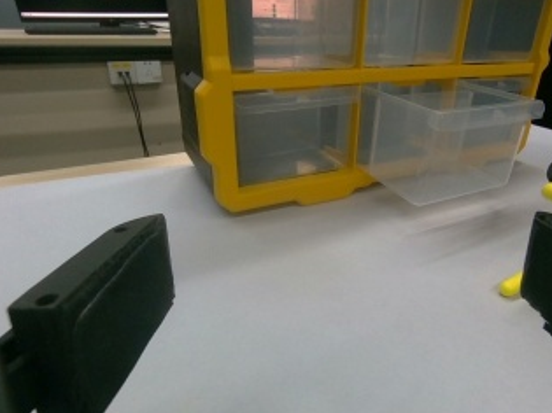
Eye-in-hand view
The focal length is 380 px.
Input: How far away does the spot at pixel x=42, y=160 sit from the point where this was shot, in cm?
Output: 156.7
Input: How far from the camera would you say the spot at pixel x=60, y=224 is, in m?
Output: 0.330
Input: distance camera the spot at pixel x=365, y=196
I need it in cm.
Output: 37.2
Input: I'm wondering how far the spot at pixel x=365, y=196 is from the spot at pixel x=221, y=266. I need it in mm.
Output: 168
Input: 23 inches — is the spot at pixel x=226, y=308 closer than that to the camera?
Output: Yes
